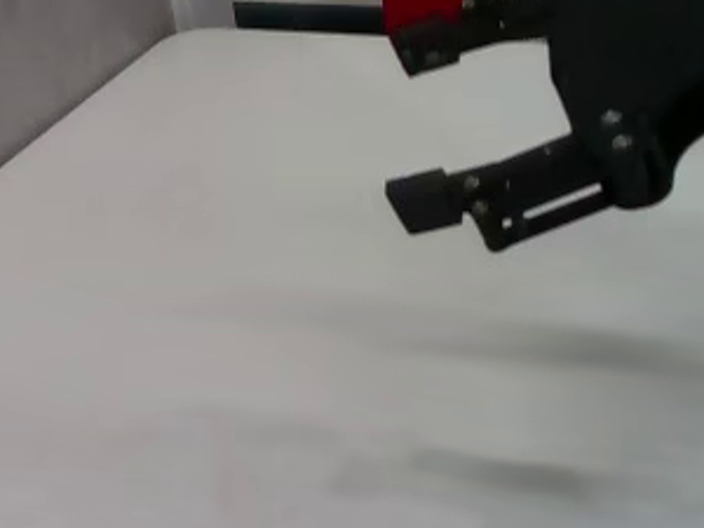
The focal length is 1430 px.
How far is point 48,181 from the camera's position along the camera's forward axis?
66.5cm

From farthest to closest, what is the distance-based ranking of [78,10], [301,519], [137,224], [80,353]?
[78,10] > [137,224] > [80,353] > [301,519]

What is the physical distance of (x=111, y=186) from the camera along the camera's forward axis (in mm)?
653

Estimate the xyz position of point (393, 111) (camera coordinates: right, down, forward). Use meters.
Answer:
(0.020, -0.075, 0.698)

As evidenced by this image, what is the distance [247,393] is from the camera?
0.501m

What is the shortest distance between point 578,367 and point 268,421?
10.8cm

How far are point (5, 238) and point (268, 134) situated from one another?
0.463 feet

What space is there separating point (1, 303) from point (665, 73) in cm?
29.3

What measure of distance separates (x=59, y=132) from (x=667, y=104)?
15.84 inches

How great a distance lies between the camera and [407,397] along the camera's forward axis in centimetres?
49.2

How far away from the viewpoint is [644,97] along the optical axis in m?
0.390

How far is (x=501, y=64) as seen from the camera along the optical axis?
0.731 meters

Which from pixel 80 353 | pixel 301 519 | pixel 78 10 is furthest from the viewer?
pixel 78 10

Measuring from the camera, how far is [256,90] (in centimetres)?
73.7

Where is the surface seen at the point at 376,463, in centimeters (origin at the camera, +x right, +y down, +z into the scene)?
(0.8, 6.4, 46.2)

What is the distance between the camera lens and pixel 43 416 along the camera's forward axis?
1.630ft

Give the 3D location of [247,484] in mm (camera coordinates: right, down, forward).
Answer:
(-33, 71, 457)

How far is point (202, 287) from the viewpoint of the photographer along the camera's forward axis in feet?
1.855

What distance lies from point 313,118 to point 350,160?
53 millimetres

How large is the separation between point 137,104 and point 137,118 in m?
0.018

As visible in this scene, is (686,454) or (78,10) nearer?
(686,454)

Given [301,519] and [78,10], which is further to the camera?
[78,10]

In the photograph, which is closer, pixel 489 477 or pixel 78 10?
pixel 489 477
